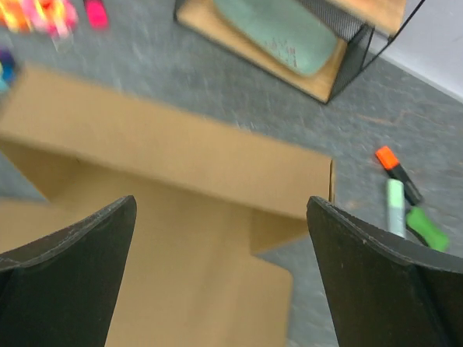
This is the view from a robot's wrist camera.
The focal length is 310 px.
(1) Compared with the spot now at the image centre, does the orange marker at (385, 155) slip out of the picture later or earlier when the camera turns left?
(A) later (B) earlier
Solution: (B) earlier
(2) If a tool sits on the left side of the orange marker at (385, 155) in the camera's view and pushes it sideways, will the orange marker at (385, 155) move away from the gripper?
(A) yes (B) no
Solution: (A) yes
